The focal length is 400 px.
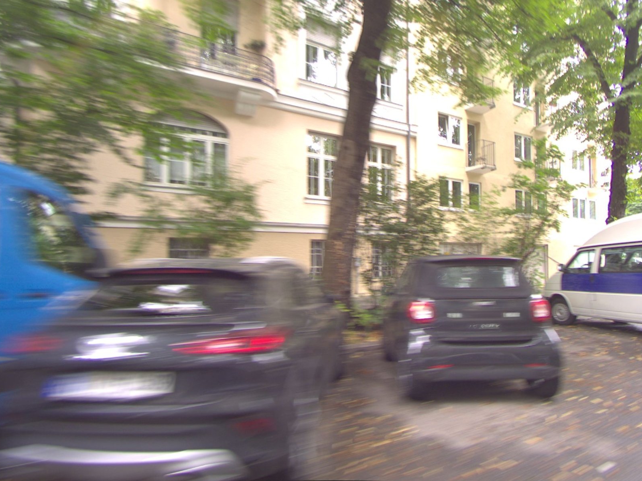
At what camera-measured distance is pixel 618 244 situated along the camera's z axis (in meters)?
7.87

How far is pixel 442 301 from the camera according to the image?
4083mm

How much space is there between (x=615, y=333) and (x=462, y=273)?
5450 mm

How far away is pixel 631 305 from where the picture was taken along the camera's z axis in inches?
290

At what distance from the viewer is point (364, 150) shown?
7.83m

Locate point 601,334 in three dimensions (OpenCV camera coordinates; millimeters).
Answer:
(5403, 1740, 7372)

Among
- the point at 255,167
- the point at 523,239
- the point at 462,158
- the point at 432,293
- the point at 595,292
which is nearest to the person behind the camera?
the point at 432,293

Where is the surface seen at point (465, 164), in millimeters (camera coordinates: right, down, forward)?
(6681, -3391, 18025)

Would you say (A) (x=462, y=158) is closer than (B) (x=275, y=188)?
No

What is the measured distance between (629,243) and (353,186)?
5554mm

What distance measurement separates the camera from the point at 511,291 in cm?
403

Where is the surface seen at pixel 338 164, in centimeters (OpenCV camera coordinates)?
(34, -142, 763)

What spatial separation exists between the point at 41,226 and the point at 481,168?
18.1 m

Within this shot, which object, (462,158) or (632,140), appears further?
(462,158)

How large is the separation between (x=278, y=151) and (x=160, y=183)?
157 inches

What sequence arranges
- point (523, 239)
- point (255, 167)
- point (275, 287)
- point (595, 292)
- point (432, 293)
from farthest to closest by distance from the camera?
1. point (255, 167)
2. point (523, 239)
3. point (595, 292)
4. point (432, 293)
5. point (275, 287)

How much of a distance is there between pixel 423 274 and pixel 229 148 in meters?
9.92

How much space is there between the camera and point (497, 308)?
3.83m

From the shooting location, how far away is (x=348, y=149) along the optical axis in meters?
7.55

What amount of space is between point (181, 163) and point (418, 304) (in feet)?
34.0

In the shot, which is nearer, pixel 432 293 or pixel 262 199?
pixel 432 293

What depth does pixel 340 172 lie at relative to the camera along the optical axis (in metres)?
7.66

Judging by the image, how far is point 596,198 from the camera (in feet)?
79.1
